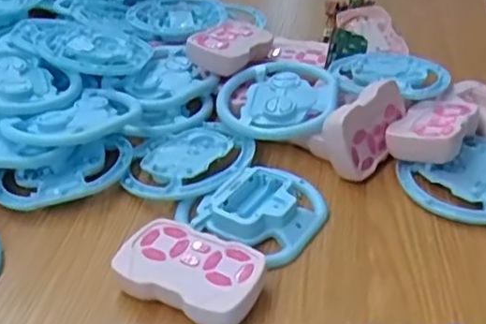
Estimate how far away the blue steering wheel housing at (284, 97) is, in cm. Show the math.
Edges: (216, 101), (337, 104)
True size ≈ 10.1 cm
Apparent size = √((337 - 216)² + (104 - 101)²) = 121 px
Focal length ≈ 650 px
Depth = focal length · true size / apparent size = 650 · 10.1 / 121 = 54.3 cm
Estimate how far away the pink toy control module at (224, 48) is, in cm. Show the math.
Edges: (192, 63), (269, 32)
True size ≈ 7.7 cm
Apparent size = √((269 - 192)² + (63 - 32)²) = 83 px
Depth = focal length · true size / apparent size = 650 · 7.7 / 83 = 60.3 cm
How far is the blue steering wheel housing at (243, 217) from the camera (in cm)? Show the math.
Edges: (179, 202), (291, 262)
True size ≈ 8.9 cm
Apparent size = √((291 - 179)² + (262 - 202)²) = 127 px
Depth = focal length · true size / apparent size = 650 · 8.9 / 127 = 45.6 cm
